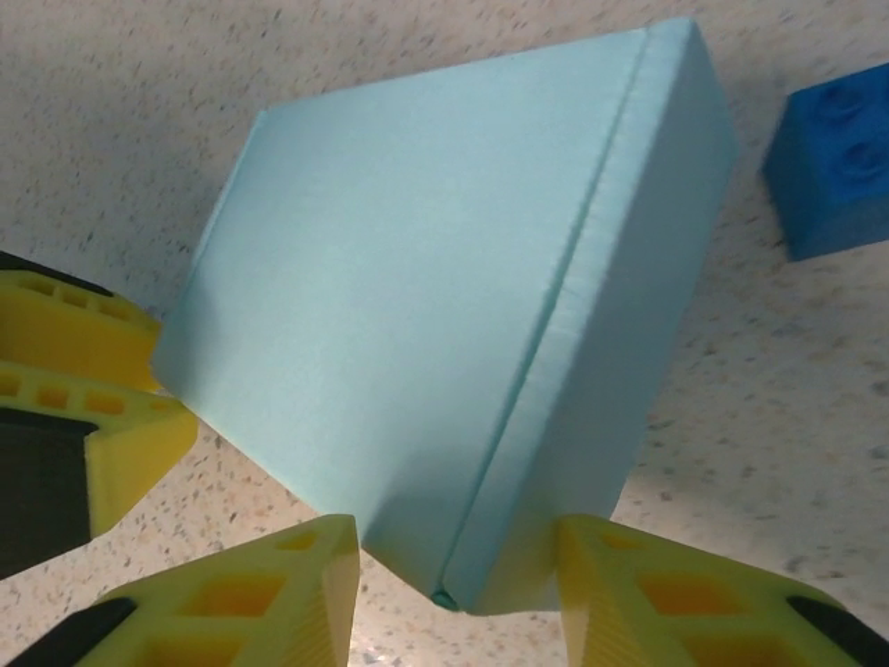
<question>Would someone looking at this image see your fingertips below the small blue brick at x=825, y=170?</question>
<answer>Yes.</answer>
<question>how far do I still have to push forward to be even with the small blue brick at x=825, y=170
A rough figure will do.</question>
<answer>Counting only the direction the gripper points, the small blue brick at x=825, y=170 is ahead of the jaw tips by 6 cm.</answer>
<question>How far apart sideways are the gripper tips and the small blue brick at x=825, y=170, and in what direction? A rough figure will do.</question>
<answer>To line the gripper up with the small blue brick at x=825, y=170, it needs to move 9 cm right.</answer>
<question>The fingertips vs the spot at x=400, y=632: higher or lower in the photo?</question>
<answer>In the photo, the fingertips appear higher than the spot at x=400, y=632.</answer>
